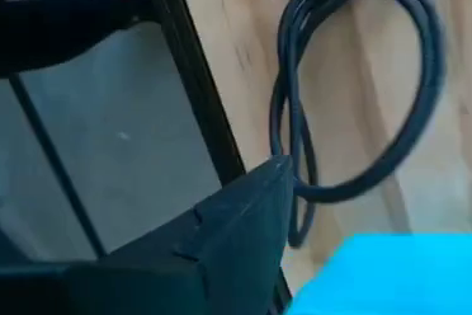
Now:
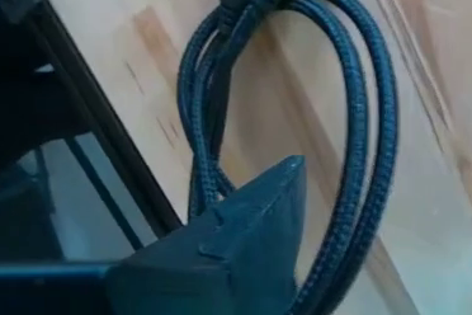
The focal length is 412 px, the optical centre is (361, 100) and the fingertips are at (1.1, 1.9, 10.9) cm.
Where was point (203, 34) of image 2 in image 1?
out of view
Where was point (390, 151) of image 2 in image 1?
[430, 112]
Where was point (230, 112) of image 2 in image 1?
[306, 49]
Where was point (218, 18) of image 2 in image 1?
out of view
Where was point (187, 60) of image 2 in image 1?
[290, 7]
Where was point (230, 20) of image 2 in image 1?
out of view
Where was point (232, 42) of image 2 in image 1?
[332, 3]
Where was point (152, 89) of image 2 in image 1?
[238, 22]
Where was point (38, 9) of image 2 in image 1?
out of view
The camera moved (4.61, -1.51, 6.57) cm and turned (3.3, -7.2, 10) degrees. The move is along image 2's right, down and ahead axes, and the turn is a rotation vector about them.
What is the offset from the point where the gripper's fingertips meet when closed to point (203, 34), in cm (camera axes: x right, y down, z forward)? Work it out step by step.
Match in image 1: out of view, so can't triangulate
Depth: about 14.0 cm
Right of the camera = (x - centre x) * depth / focal length = (203 - 361) * 14.0 / 412 = -5.4 cm
Down from the camera = (y - centre y) * depth / focal length = (34 - 100) * 14.0 / 412 = -2.2 cm
Offset = (right, down, depth) - fingertips = (-5.4, -2.2, 14.0) - (1.1, 1.9, 10.9) = (-6.5, -4.1, 3.1) cm
Would closing now pinch that exact spot? no
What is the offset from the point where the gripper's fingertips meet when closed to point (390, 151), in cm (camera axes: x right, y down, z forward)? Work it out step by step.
Match in image 1: (430, 112)
Lens distortion: small
With the camera's turn undone = (430, 112) rotated by (-3.3, 7.2, -10) degrees = (488, 119)
Shift in x = 488 - 390 = 98 px
Pixels from centre = 488 - 361 = 127 px
Depth = (focal length * move right - pixels from centre * move ahead) / shift = (412 * 4.61 - 127 * 6.57) / 98 = (1899.32 - 834.39) / 98 = 1064.93 / 98 = 10.9 cm
Right of the camera = (x - centre x) * depth / focal length = (390 - 361) * 10.9 / 412 = 0.8 cm
Down from the camera = (y - centre y) * depth / focal length = (151 - 100) * 10.9 / 412 = 1.3 cm
Offset = (right, down, depth) - fingertips = (0.8, 1.3, 10.9) - (1.1, 1.9, 10.9) = (-0.3, -0.6, 0.0) cm
Would closing now pinch that exact spot? yes
